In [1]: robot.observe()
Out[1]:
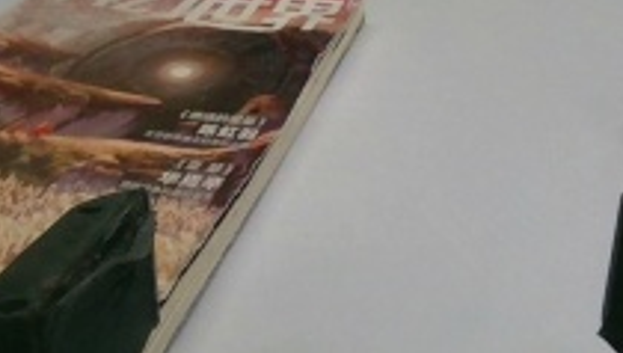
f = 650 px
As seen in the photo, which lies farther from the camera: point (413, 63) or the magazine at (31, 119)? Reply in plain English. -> The more distant is point (413, 63).
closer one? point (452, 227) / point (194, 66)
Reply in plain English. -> Point (452, 227) is the nearer one.
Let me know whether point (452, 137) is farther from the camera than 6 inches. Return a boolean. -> True
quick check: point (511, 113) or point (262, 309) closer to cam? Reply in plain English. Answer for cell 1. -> Point (262, 309), it seems.
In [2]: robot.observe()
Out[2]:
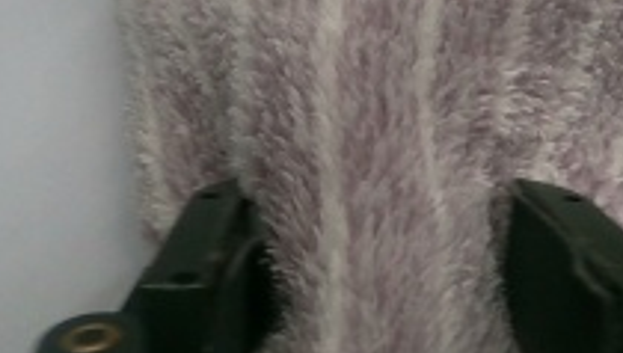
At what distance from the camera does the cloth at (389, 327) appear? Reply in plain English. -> Looks like 3.4 inches.
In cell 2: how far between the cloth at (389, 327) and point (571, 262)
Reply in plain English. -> Straight line: 1.0 inches.
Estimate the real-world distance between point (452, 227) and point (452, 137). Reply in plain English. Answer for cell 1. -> Somewhere around 2.3 inches.
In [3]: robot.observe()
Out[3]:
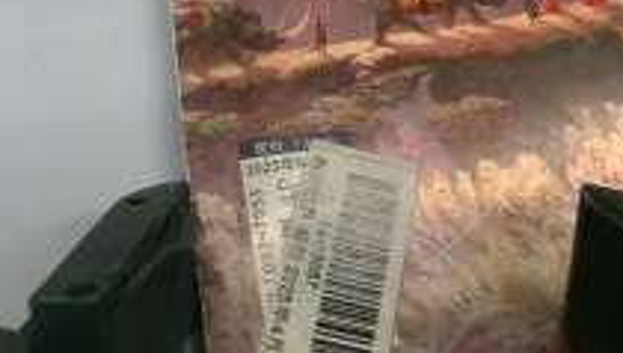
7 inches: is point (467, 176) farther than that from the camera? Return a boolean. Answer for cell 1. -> True
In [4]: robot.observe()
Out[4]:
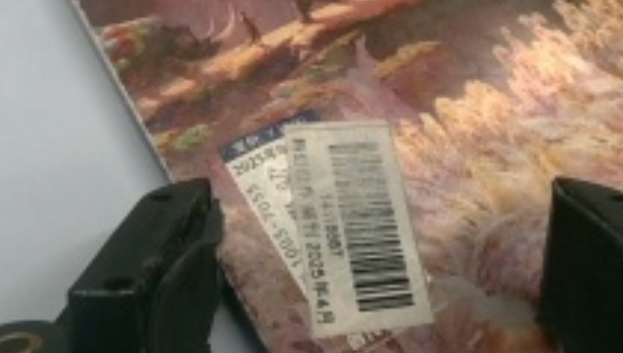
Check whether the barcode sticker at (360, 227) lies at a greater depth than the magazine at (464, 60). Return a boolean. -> False
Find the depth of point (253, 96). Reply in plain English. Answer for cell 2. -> The depth is 3.6 inches.
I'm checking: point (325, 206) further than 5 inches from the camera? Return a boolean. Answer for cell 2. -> False
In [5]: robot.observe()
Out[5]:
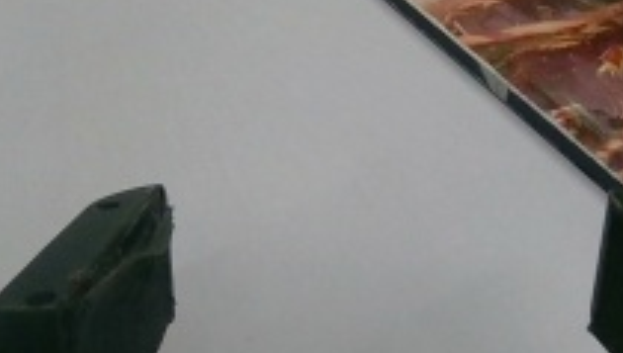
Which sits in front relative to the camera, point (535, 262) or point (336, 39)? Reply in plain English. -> Should be point (535, 262).
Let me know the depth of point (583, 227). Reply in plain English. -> About 6.8 inches.
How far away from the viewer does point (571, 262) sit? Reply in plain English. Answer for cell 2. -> Close to 3.1 inches.
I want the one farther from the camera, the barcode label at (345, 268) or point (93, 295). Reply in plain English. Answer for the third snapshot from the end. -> The barcode label at (345, 268), by depth.
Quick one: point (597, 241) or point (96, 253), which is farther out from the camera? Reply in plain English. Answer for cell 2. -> It's point (96, 253).
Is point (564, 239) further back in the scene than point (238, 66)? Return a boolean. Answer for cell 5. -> False
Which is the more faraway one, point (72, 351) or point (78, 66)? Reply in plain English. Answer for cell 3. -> The farther one is point (78, 66).
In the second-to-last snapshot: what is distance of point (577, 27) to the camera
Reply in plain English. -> Estimated at 5.6 inches.
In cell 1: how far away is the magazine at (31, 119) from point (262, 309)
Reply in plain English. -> That's roughly 5.5 inches.
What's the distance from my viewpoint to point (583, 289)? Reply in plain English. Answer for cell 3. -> Its depth is about 3.5 inches.
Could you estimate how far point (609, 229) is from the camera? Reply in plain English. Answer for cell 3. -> Point (609, 229) sits about 3.3 inches away.
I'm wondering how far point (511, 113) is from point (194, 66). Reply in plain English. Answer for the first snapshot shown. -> Estimated: 6.0 inches.
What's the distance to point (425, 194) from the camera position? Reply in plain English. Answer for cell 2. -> 3.6 inches from the camera.
